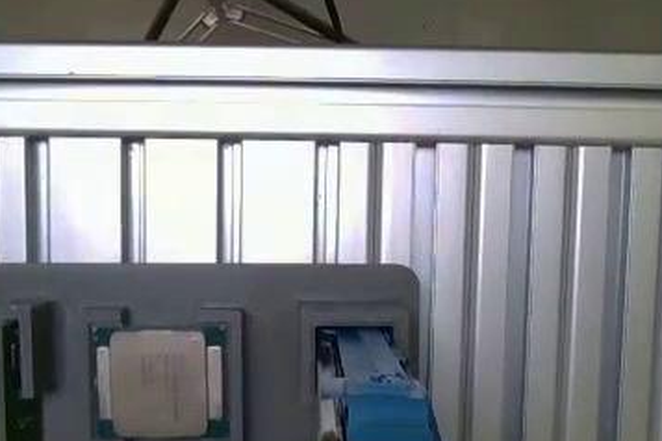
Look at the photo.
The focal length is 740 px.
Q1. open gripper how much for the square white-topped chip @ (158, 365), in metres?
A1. It measures about 0.037 m.

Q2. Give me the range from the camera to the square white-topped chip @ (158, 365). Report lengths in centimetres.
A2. 27.8 cm.

